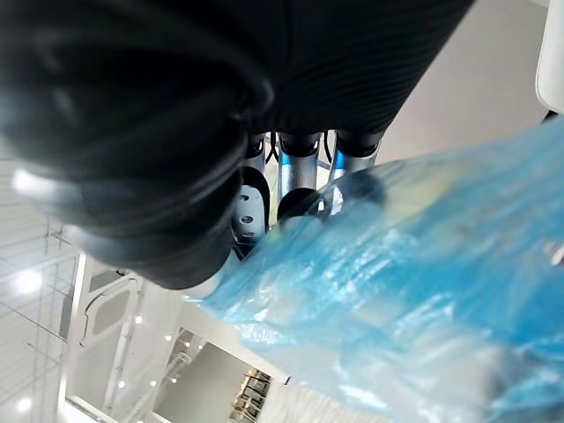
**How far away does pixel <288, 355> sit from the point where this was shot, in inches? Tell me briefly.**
Pixel <288, 355> sits 4.0 in from the camera.

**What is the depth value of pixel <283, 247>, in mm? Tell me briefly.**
The distance between the lens and pixel <283, 247> is 100 mm.

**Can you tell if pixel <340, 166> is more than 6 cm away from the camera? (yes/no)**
yes

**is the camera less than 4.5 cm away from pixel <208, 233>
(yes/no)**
no

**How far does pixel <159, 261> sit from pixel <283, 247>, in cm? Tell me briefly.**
The distance from pixel <283, 247> to pixel <159, 261> is 4.7 cm.

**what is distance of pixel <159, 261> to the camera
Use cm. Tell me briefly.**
Seen from the camera, pixel <159, 261> lies at a depth of 6.6 cm.

